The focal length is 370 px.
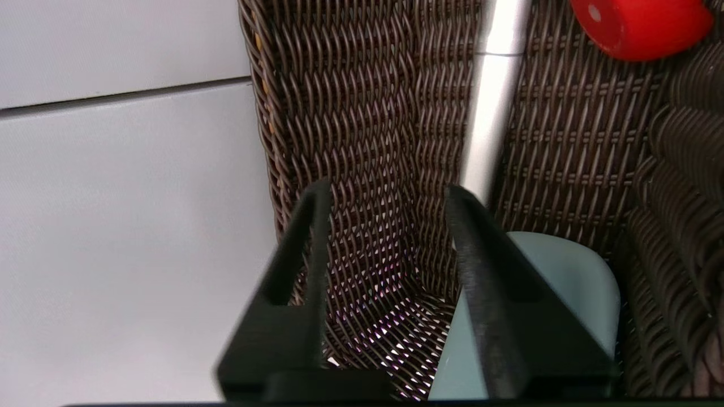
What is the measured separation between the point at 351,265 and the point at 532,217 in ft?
0.385

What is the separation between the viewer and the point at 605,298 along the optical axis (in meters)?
0.150

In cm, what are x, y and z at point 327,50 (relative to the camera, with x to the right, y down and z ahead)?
(-1.7, -8.1, 18.9)

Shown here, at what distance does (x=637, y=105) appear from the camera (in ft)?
0.505

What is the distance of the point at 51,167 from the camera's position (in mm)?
147

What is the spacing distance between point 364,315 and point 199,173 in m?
0.150

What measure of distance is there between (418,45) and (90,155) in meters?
0.178

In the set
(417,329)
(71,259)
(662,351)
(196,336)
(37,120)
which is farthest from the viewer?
(417,329)

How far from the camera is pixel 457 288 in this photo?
0.855 feet

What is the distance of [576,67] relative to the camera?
0.165 meters

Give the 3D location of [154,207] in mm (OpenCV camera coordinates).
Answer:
(-104, 1, 183)

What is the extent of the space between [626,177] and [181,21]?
0.212m

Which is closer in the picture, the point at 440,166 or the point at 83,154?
the point at 83,154

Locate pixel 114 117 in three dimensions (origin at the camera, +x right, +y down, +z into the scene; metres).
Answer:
(-0.107, -0.038, 0.156)

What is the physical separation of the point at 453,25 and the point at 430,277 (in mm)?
172

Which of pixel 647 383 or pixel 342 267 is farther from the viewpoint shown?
pixel 342 267

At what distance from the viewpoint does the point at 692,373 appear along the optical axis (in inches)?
3.86

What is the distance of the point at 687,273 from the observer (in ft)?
0.352

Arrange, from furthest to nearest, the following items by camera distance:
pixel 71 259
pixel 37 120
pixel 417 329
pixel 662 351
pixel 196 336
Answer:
pixel 417 329 > pixel 196 336 > pixel 71 259 > pixel 37 120 > pixel 662 351

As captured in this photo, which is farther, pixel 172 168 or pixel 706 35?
pixel 172 168

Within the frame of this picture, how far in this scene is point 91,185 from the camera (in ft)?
0.525

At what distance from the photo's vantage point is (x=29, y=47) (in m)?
0.130

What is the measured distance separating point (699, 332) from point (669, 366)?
0.070ft
